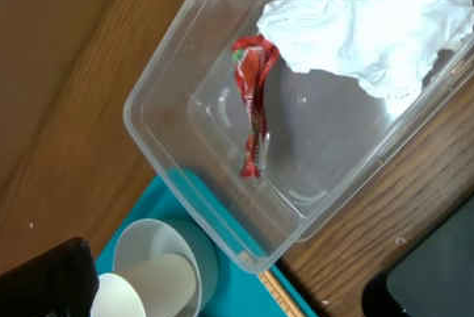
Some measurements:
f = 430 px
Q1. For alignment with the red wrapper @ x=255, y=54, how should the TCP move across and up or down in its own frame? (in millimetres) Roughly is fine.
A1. Shift 41 mm to the left and 51 mm down.

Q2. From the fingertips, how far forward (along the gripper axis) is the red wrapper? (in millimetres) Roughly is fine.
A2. About 310 mm along the axis.

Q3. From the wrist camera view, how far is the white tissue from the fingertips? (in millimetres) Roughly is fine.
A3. Around 264 mm, I'd say.

